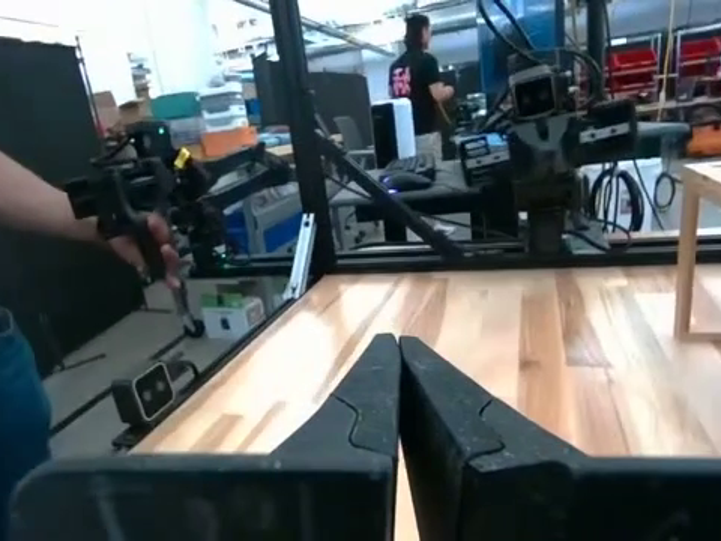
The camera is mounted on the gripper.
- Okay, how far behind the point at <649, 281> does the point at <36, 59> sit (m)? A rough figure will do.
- 1.94 m
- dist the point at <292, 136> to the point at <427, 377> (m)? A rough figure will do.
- 0.78 m
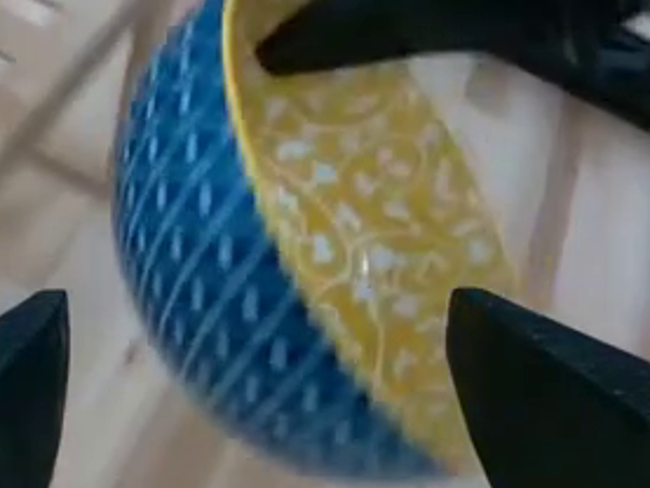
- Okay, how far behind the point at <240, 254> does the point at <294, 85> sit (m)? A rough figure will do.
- 0.07 m
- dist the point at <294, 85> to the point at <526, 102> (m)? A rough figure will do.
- 0.38 m
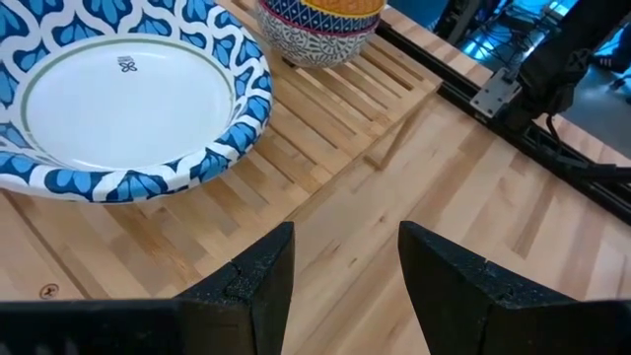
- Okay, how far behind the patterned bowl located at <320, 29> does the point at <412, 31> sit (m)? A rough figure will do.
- 0.52 m
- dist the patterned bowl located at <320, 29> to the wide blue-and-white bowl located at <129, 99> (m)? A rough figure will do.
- 0.15 m
